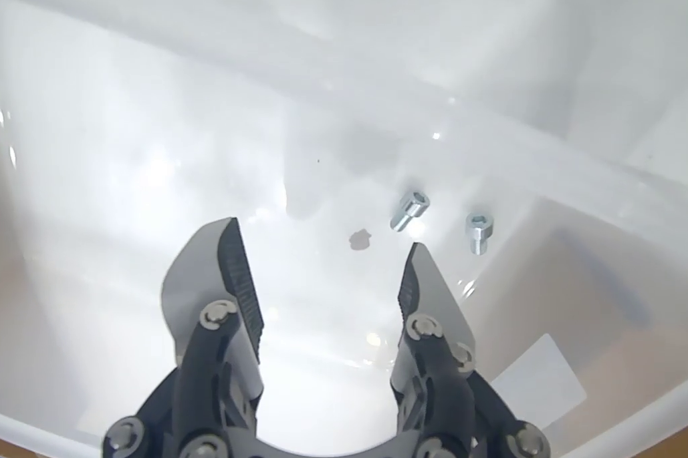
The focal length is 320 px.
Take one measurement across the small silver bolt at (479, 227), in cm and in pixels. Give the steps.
True size ≈ 2.3 cm
Edge pixels: (479, 212), (479, 255)
Apparent size = 255 − 212 = 43 px
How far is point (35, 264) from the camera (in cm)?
20.6
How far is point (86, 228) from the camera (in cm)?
18.9
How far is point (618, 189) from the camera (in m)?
0.14
